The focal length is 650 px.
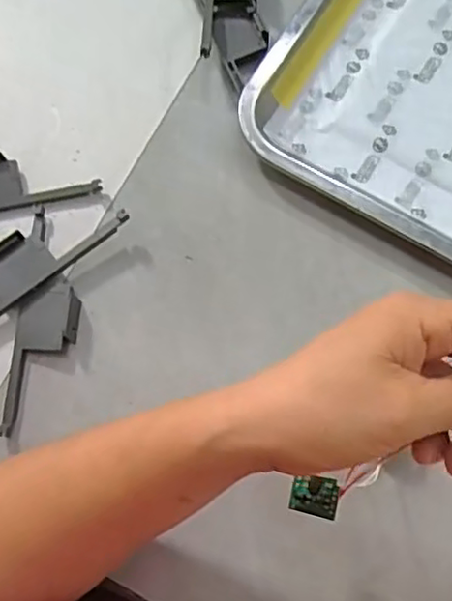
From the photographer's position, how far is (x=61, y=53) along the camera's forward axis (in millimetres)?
448

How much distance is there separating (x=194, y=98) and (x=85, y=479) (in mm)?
268

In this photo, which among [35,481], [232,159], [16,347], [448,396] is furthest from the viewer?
[232,159]

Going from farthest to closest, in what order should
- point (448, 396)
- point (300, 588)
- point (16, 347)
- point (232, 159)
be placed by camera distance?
point (232, 159) → point (16, 347) → point (300, 588) → point (448, 396)

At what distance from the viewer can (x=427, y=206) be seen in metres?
0.410

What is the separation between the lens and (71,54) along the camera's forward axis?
447 mm

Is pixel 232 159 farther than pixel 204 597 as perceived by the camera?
Yes

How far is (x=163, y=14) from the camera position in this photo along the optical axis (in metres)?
0.451

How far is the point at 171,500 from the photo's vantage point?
281 millimetres

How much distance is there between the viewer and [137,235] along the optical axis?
0.402 metres

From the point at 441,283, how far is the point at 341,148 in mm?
108

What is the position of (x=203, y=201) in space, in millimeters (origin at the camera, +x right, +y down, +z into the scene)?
(-14, -64, 416)

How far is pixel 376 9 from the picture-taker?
0.452 meters

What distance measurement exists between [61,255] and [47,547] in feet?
0.588

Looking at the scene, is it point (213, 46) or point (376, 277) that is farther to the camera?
point (213, 46)

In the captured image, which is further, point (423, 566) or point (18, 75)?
point (18, 75)

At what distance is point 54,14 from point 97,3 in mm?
31

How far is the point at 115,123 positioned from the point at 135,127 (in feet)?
0.045

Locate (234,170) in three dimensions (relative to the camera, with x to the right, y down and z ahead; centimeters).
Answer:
(0.6, -8.4, 42.1)

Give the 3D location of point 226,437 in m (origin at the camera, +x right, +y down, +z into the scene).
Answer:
(0.000, 0.053, 0.247)

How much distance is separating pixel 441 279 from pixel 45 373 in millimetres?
244

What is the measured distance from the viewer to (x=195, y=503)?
0.287 metres

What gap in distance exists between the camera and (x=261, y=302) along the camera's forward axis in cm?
39.2
